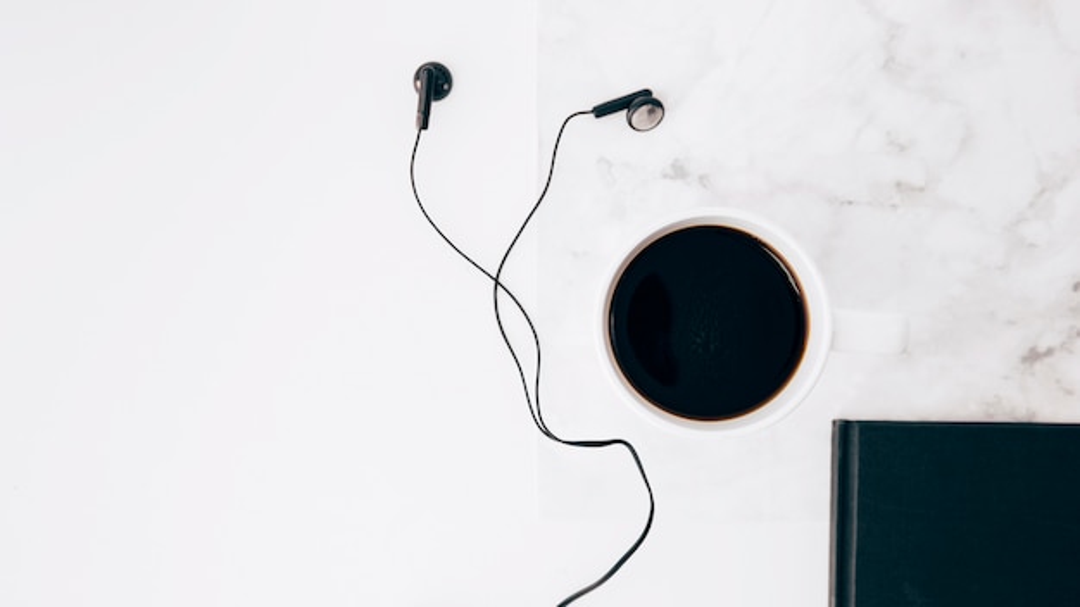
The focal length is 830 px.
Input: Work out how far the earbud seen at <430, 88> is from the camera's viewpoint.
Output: 36 cm
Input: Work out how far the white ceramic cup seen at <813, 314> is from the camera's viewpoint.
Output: 30 cm
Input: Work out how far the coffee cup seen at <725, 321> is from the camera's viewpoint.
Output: 34 cm
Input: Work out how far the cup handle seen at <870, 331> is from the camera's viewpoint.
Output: 29 cm
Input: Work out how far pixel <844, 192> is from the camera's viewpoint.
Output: 37 cm
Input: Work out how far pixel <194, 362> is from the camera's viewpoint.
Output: 39 cm
